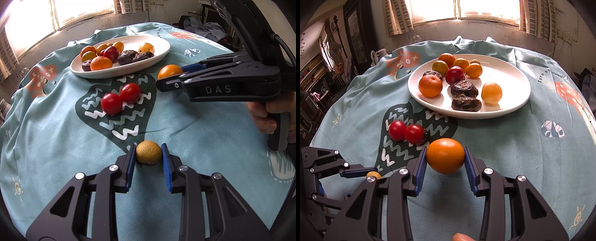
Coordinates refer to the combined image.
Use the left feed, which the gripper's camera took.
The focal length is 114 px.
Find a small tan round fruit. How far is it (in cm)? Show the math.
Location: (148, 152)
Edge pixels: (148, 140), (148, 165)
Size in the image = 165 - 140 = 25 px
Real size ≈ 2.5 cm
Depth = focal length * real size / size in the image = 114 * 2.5 / 25 = 11.4 cm
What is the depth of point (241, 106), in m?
0.15
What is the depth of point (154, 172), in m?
0.11
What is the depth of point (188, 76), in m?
0.10
